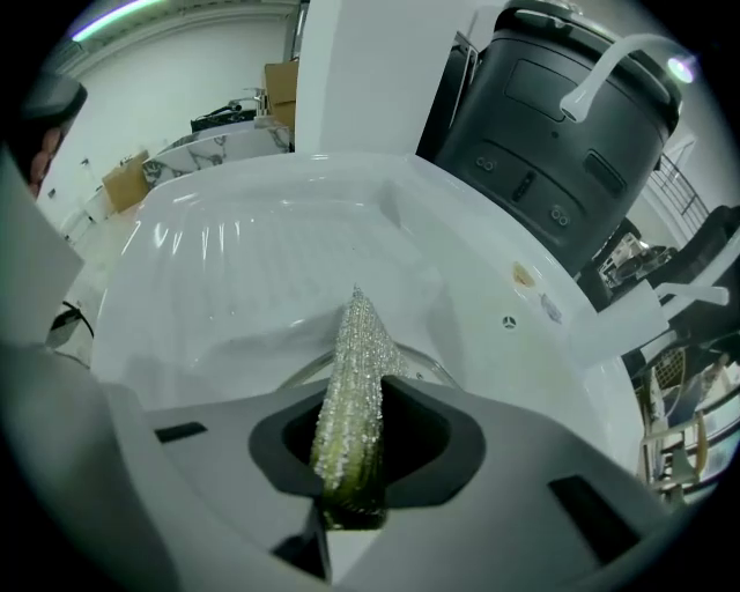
Which lies at a shorter distance from the camera: pixel column 325, row 171 or pixel column 332, row 293?
a: pixel column 332, row 293
b: pixel column 325, row 171
a
Quick one: depth of pixel column 393, row 161?
a: 137 mm
b: 299 mm
c: 29 mm
d: 63 mm
b
I'd like the distance from the camera to pixel column 300, row 268.
a: 31 mm
b: 187 mm
c: 57 mm
d: 103 mm
b
What's the camera's distance to pixel column 332, row 302?
a: 34 mm
b: 103 mm
c: 180 mm
d: 59 mm
c
What's the camera's distance to pixel column 251, row 254?
a: 89 mm
b: 342 mm
c: 174 mm
c
What depth does the camera see pixel column 378, row 295 at?
a: 88 mm
b: 133 mm
c: 202 mm
c
How far would I have to move to get from pixel column 393, row 161 to pixel column 325, row 171 in a straight line?
a: 153 mm
b: 37 mm
c: 75 mm
a
